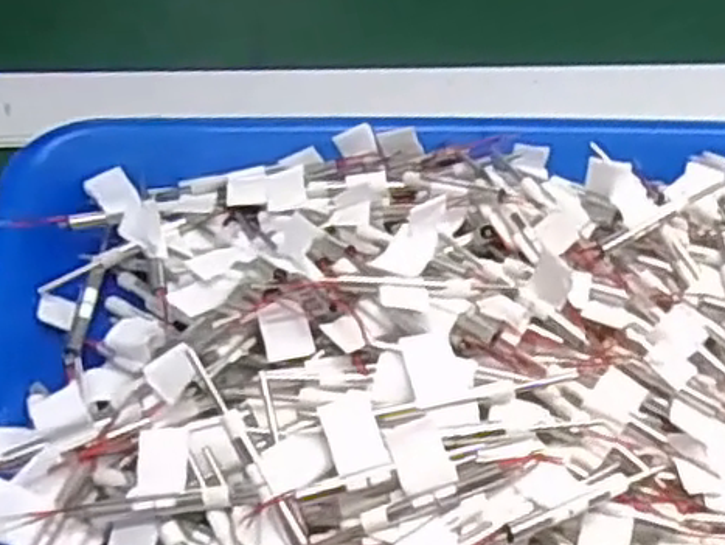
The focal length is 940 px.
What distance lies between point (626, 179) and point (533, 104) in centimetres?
9.4

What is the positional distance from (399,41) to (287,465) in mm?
840

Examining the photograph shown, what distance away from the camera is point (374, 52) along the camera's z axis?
41.14 inches

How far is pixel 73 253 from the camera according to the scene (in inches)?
13.33

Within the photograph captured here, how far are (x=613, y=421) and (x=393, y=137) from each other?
0.130 m

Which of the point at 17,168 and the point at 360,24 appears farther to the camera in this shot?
the point at 360,24

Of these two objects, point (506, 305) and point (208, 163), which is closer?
point (506, 305)

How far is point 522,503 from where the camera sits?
0.252m

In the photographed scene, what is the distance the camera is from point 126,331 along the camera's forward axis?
30.2cm

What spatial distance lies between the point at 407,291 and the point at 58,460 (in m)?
0.109

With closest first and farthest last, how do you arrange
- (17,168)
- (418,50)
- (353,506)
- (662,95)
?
1. (353,506)
2. (17,168)
3. (662,95)
4. (418,50)

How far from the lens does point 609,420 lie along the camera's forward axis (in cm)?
26.8

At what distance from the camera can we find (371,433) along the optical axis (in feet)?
0.843

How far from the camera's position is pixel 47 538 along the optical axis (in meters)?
0.271

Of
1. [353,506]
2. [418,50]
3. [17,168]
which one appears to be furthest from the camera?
[418,50]

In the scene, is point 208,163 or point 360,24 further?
point 360,24

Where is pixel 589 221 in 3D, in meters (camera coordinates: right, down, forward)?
(0.076, -0.017, 0.308)

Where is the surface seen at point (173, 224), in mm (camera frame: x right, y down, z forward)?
(-66, -17, 338)

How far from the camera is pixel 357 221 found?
305 millimetres

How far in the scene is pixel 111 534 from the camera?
10.70 inches

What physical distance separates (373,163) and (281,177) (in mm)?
33

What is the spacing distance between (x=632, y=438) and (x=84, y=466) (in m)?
0.158

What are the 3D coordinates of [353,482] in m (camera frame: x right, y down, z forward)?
(-0.002, 0.054, 0.251)
